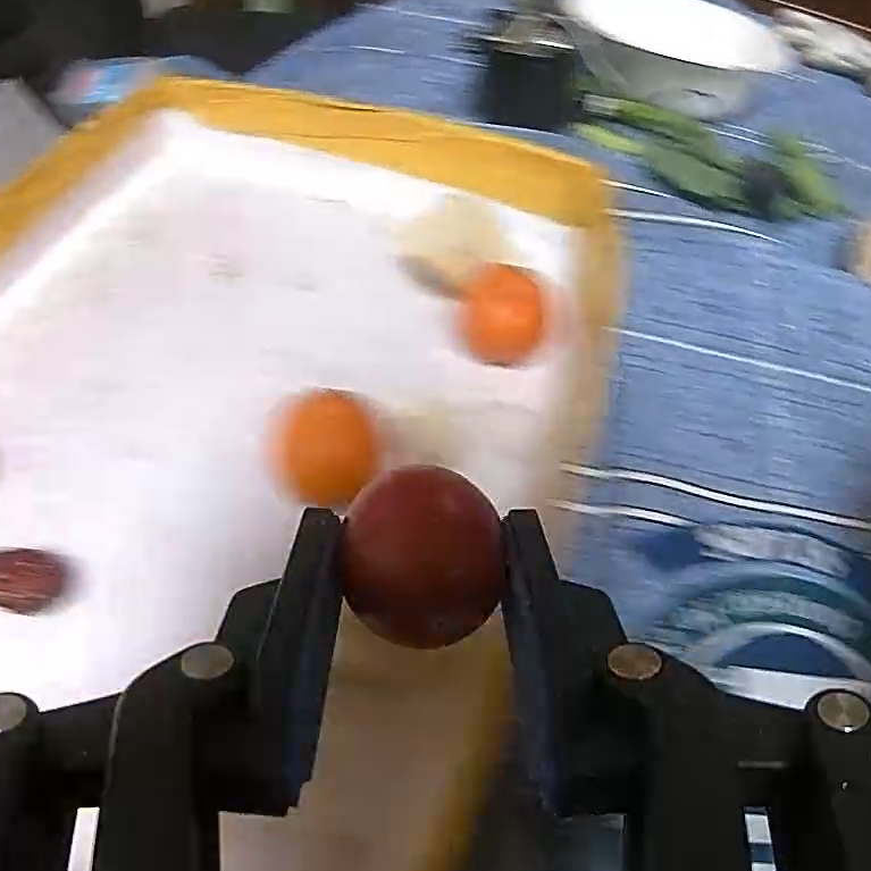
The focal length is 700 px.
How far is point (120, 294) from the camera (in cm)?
26.2
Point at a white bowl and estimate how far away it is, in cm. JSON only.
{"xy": [663, 59], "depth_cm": 35.1}
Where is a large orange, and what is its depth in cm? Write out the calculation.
Location: (323, 438)
Endpoints: (270, 448), (379, 448)
Size in the image = 379 - 270 = 109 px
True size ≈ 3.1 cm
Depth = focal length × true size / size in the image = 700 × 3.1 / 109 = 19.9 cm
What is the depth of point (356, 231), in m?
0.299
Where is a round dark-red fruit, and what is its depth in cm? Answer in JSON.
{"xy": [424, 541], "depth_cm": 10.4}
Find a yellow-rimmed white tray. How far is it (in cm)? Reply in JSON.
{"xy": [190, 264], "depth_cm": 27.8}
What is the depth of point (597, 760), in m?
0.063
